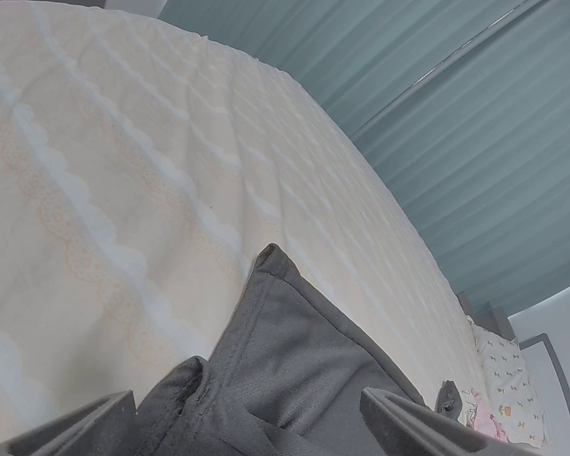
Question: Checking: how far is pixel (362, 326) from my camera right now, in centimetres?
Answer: 26.0 cm

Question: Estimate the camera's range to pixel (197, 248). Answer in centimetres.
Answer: 15.6 cm

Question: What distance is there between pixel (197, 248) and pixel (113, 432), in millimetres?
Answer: 118 mm

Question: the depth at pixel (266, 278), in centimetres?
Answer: 17.4 cm

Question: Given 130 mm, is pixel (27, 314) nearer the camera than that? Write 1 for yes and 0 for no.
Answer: 1

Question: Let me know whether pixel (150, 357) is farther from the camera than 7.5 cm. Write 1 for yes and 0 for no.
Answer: 1

